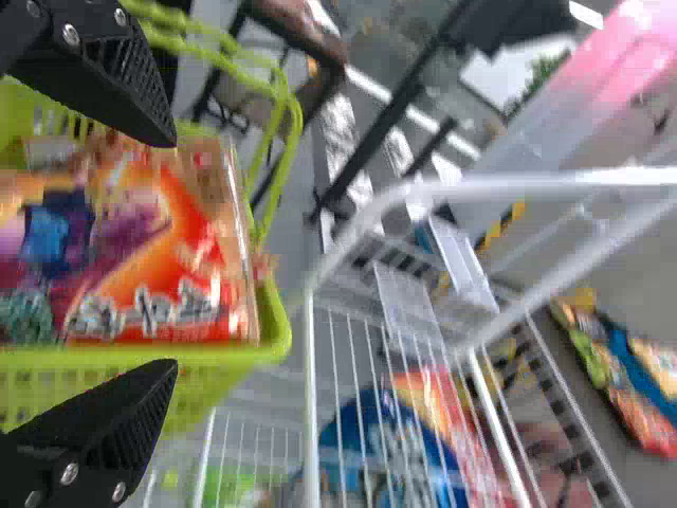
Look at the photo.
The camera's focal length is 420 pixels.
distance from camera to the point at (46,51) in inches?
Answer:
3.8 in
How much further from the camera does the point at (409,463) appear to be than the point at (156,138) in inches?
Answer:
11.2 in
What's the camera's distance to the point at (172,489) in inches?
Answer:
28.5 in
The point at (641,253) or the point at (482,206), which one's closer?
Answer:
the point at (641,253)
